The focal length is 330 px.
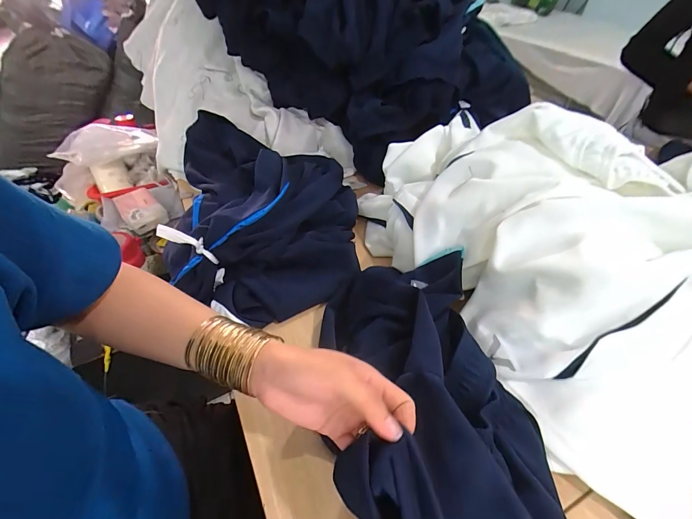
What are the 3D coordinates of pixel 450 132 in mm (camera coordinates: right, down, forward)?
(172, -210, 546)

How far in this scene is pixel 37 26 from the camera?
5.602 feet

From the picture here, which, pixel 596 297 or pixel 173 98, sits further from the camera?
pixel 173 98

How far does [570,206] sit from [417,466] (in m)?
0.319

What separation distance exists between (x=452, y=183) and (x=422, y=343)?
0.236m

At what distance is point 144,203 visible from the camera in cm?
94.6

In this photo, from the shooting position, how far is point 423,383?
30.9 centimetres

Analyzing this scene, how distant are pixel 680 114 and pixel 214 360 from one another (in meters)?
1.256

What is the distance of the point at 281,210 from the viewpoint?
495mm

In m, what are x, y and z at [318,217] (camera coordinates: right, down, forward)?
(-0.043, -0.066, 0.526)

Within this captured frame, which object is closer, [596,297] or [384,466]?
[384,466]

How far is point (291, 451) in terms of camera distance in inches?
13.62

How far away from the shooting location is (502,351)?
1.283ft

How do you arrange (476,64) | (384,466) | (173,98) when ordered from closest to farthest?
1. (384,466)
2. (476,64)
3. (173,98)

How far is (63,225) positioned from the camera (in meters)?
0.231

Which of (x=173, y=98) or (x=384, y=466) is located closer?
(x=384, y=466)

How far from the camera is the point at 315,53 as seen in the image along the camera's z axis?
0.638 meters

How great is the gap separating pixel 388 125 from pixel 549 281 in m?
0.433

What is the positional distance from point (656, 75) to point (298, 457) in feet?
4.284

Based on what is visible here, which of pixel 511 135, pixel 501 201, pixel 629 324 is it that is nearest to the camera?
pixel 629 324

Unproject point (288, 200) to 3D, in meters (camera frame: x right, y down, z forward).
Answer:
(-0.089, -0.091, 0.508)

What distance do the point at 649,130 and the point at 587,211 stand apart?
0.934 m

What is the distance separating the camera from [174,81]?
2.754 feet
